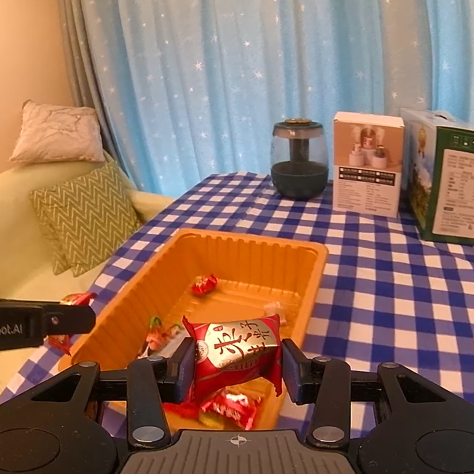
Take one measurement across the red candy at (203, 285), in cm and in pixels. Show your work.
True size ≈ 3.8 cm
Edge pixels: (191, 290), (217, 281)
Apparent size = √((217 - 191)² + (290 - 281)²) = 28 px
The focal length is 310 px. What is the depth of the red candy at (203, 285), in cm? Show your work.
Depth = focal length · true size / apparent size = 310 · 3.8 / 28 = 42.1 cm
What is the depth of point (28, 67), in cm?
101.4
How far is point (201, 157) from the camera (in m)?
1.10
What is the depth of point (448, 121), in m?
0.39
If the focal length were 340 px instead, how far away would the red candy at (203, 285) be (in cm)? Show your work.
Depth = focal length · true size / apparent size = 340 · 3.8 / 28 = 46.1 cm
